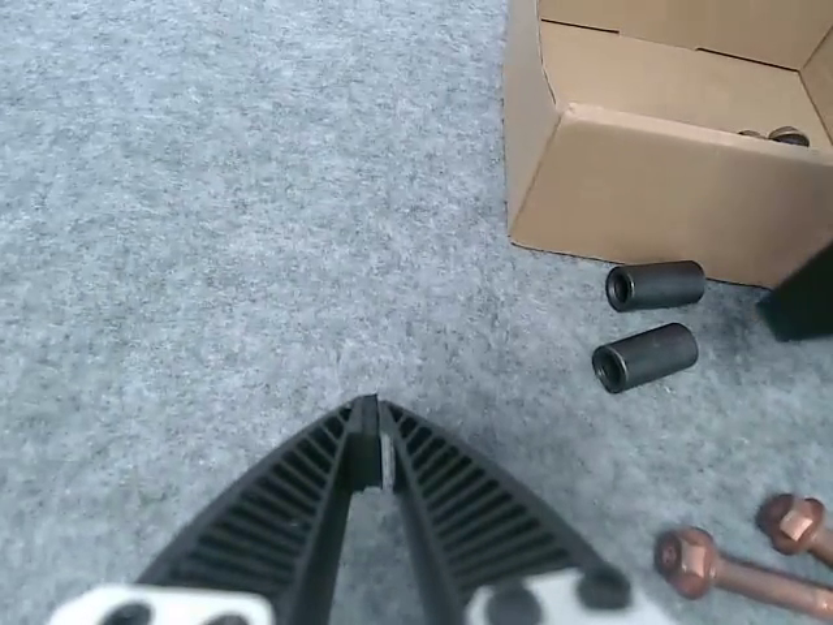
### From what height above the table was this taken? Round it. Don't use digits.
seven inches

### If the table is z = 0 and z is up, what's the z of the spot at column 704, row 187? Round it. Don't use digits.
two inches

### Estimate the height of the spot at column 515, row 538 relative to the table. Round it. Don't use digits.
four inches

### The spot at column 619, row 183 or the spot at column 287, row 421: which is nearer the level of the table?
the spot at column 287, row 421

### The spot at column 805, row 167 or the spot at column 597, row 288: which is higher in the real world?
the spot at column 805, row 167

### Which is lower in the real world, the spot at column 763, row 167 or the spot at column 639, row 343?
the spot at column 639, row 343

